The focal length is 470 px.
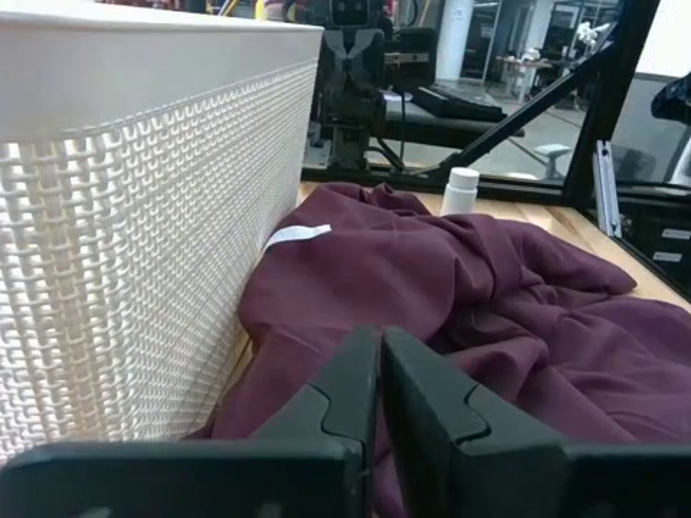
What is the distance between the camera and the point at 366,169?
70.0 cm

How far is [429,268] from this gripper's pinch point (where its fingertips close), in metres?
0.177

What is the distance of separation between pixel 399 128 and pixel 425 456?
0.786 meters

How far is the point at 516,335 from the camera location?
331 mm

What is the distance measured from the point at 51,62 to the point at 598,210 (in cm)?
75.1

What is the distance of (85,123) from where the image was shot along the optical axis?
7.6 cm

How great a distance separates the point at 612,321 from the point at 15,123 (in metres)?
0.438

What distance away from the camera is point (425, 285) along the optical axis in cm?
27.9

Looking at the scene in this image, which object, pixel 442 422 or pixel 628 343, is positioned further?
pixel 628 343

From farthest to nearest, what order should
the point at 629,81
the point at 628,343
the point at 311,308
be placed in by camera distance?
the point at 629,81
the point at 628,343
the point at 311,308

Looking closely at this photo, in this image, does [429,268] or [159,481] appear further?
[429,268]

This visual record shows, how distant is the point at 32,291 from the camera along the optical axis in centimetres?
8.1

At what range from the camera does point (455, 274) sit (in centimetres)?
29.8

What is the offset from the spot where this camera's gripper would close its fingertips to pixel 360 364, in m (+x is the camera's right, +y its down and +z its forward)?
(-0.005, -0.002, -0.028)

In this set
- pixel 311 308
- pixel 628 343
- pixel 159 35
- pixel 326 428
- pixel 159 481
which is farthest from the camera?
pixel 628 343

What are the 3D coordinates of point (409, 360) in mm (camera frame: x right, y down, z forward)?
(12, 18, 85)

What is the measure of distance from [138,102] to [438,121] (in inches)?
33.40

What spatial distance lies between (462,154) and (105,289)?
0.669 metres

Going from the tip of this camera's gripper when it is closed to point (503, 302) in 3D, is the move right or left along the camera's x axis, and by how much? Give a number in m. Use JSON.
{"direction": "right", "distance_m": 0.109}

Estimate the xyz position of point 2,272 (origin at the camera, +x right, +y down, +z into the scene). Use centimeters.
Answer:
(-5.9, 0.2, 7.8)

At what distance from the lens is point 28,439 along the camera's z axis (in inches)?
3.83

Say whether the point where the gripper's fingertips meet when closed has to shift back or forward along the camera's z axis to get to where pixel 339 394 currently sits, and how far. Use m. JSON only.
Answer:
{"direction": "back", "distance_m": 0.039}

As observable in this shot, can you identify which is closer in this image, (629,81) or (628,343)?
(628,343)

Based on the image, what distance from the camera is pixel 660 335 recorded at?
1.261ft

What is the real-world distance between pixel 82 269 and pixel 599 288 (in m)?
0.468

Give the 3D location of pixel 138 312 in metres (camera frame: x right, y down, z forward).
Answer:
(-0.048, 0.013, 0.107)

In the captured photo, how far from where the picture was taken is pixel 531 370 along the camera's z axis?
0.306m
